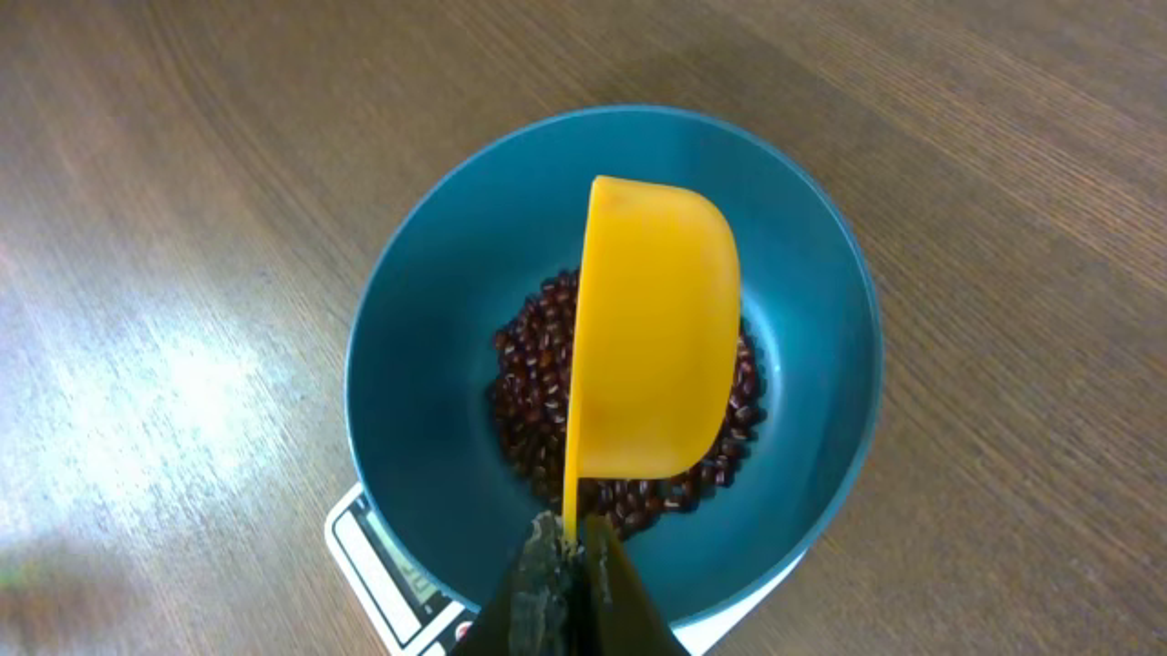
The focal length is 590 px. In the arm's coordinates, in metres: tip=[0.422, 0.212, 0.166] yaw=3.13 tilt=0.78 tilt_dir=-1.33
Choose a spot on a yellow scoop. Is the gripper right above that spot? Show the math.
Yellow scoop: at (659, 310)
Where the gripper would land: (664, 534)
Gap right in the picture: about 0.015 m
Gap up in the picture: about 0.038 m
Picture right, in the arm's axes = (cos(yaw), sin(yaw)) = (cos(3.13), sin(3.13)) = (-1.000, 0.012)
Picture up, in the arm's axes = (-sin(yaw), cos(yaw)) = (-0.012, -1.000)
Move = gap right * picture right + gap up * picture up = 0.015 * (-1.000, 0.012) + 0.038 * (-0.012, -1.000) = (-0.015, -0.038) m
Target = tip + move = (0.422, 0.212) + (-0.015, -0.038) = (0.407, 0.174) m
Distance to move = sqrt((-0.015)^2 + (-0.038)^2) = 0.041 m
Lined up (within 0.02 m)? 0.041 >= 0.02, so no
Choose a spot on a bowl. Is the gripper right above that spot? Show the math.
Bowl: at (487, 235)
Where the gripper would land: (664, 534)
Gap right in the picture: about -0.064 m
Gap up in the picture: about 0.113 m
Picture right, in the arm's axes = (cos(yaw), sin(yaw)) = (cos(3.13), sin(3.13)) = (-1.000, 0.012)
Picture up, in the arm's axes = (-sin(yaw), cos(yaw)) = (-0.012, -1.000)
Move = gap right * picture right + gap up * picture up = -0.064 * (-1.000, 0.012) + 0.113 * (-0.012, -1.000) = (0.063, -0.114) m
Target = tip + move = (0.422, 0.212) + (0.063, -0.114) = (0.485, 0.098) m
Distance to move = sqrt(0.063^2 + (-0.114)^2) = 0.130 m
Lined up (within 0.02 m)? 0.130 >= 0.02, so no
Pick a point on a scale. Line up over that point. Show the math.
Scale: at (420, 618)
Where the gripper would land: (664, 534)
Gap right in the picture: about -0.110 m
Gap up in the picture: about -0.036 m
Picture right, in the arm's axes = (cos(yaw), sin(yaw)) = (cos(3.13), sin(3.13)) = (-1.000, 0.012)
Picture up, in the arm's axes = (-sin(yaw), cos(yaw)) = (-0.012, -1.000)
Move = gap right * picture right + gap up * picture up = -0.110 * (-1.000, 0.012) + (-0.036) * (-0.012, -1.000) = (0.110, 0.035) m
Target = tip + move = (0.422, 0.212) + (0.110, 0.035) = (0.532, 0.247) m
Distance to move = sqrt(0.110^2 + 0.035^2) = 0.115 m
Lined up before moving (within 0.02 m)? 0.115 >= 0.02, so no
